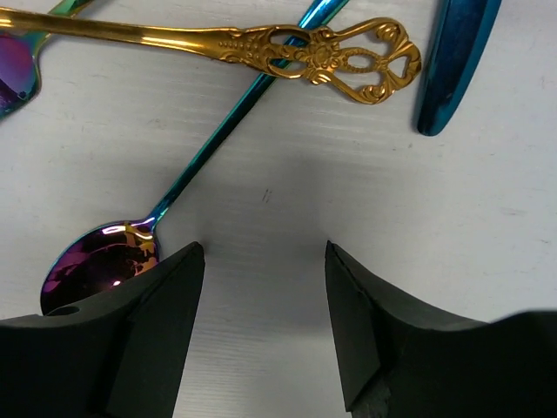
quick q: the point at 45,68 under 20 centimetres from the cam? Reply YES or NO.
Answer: YES
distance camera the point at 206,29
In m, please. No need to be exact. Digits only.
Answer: 0.10
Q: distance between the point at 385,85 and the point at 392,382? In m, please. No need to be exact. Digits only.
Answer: 0.09
